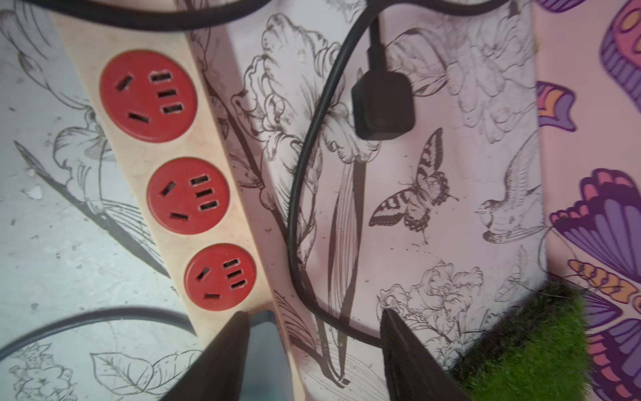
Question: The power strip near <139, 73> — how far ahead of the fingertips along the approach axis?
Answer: I'd say 2 inches.

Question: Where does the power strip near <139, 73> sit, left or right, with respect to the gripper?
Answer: The answer is left.

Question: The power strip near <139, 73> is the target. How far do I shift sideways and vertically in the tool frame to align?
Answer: Move the gripper 3 inches to the left and 4 inches up.

